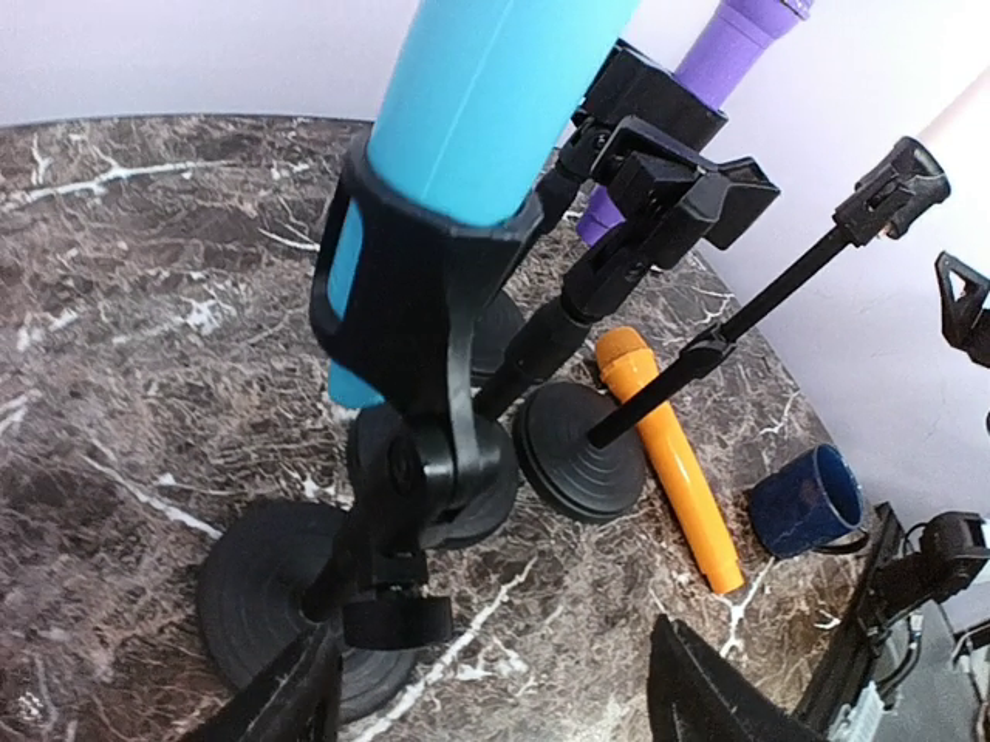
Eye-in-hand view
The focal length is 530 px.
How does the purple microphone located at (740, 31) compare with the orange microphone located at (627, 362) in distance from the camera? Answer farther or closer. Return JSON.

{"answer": "closer"}

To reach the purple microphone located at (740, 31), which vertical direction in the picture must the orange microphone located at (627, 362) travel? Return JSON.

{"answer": "up"}

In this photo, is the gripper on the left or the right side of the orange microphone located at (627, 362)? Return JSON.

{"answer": "left"}

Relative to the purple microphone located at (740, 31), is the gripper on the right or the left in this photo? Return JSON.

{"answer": "left"}

